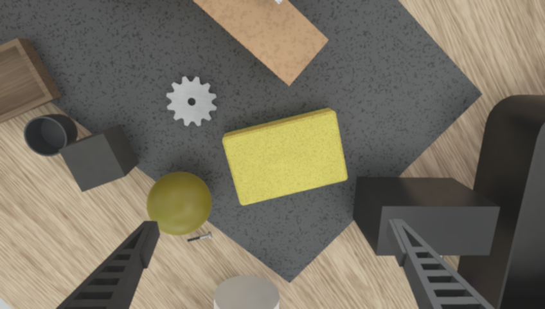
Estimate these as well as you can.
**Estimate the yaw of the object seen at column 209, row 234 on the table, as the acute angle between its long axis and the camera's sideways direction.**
Approx. 14 deg

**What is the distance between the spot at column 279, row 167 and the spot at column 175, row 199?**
Approx. 9 centimetres

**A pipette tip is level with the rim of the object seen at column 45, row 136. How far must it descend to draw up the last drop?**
Approx. 2 centimetres

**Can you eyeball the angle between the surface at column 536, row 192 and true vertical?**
Approx. 90 deg

